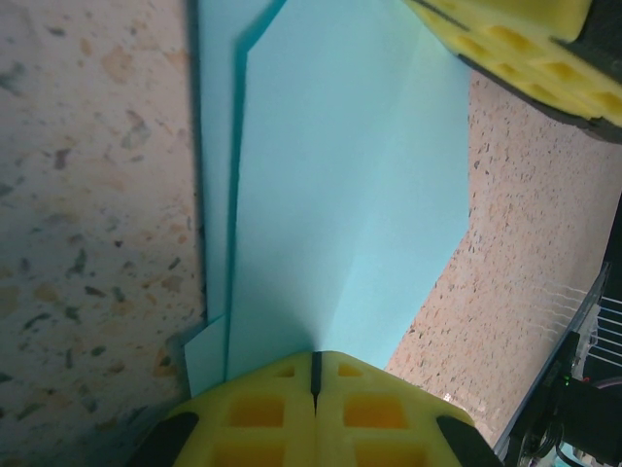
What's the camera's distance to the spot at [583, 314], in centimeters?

That's 49.6 cm.

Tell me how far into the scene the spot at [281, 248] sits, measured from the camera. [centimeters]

Looks like 7.7 cm.

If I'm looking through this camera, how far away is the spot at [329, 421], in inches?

I'd estimate 2.4 in.

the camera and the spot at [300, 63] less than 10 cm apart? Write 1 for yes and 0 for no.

1

